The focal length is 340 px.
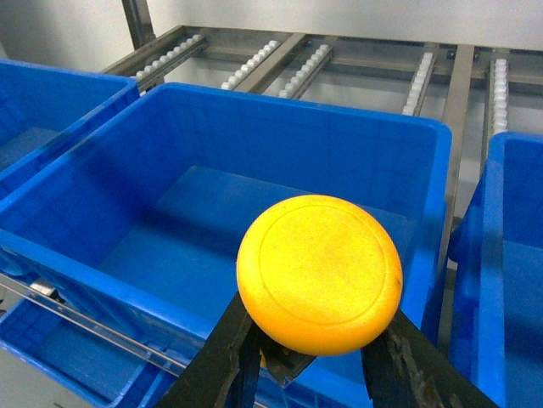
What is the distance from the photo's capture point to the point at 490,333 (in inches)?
8.84

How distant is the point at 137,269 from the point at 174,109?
0.258m

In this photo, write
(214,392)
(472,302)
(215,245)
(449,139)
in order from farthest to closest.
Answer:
(215,245), (449,139), (472,302), (214,392)

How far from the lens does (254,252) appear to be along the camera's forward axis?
0.073 m

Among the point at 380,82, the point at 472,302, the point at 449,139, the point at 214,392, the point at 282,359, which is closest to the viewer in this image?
the point at 214,392

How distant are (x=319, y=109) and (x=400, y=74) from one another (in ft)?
2.099

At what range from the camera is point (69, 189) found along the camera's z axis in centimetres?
43.1

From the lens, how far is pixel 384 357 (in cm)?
7.4

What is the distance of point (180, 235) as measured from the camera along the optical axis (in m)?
0.528

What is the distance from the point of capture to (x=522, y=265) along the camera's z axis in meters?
0.433

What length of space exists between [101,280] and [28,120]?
706 mm

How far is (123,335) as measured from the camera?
1.347ft

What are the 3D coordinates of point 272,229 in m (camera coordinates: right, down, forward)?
(-0.001, 0.004, 0.076)

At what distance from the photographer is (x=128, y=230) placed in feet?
1.759

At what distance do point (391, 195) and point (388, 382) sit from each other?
427 mm

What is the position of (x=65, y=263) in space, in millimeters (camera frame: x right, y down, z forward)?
(-188, 47, 300)

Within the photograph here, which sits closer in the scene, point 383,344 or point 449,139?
point 383,344

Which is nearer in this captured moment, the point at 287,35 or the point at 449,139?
the point at 449,139

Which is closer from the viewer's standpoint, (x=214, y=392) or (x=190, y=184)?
(x=214, y=392)

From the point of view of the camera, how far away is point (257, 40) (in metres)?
1.079

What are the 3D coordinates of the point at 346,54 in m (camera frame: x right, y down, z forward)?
(0.206, -0.459, 0.997)

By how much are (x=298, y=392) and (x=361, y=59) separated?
3.137 ft
